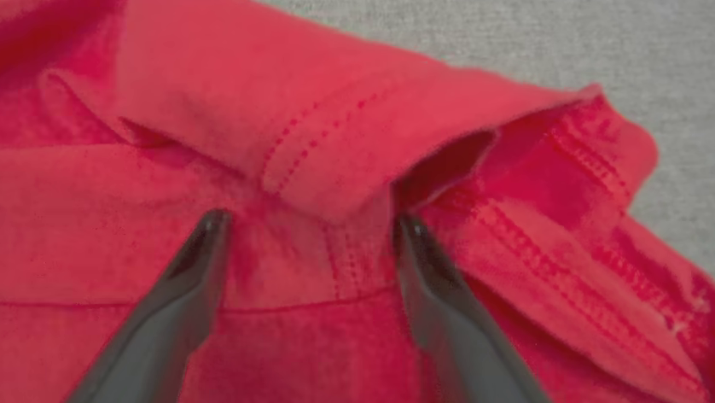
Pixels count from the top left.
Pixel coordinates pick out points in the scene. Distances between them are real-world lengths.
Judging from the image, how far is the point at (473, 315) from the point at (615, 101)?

It's about 94mm.

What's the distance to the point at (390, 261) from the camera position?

Approximately 102mm.

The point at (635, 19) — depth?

146mm.

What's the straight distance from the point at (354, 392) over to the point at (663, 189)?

Just about 102mm.

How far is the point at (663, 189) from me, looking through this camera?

Close to 123mm.

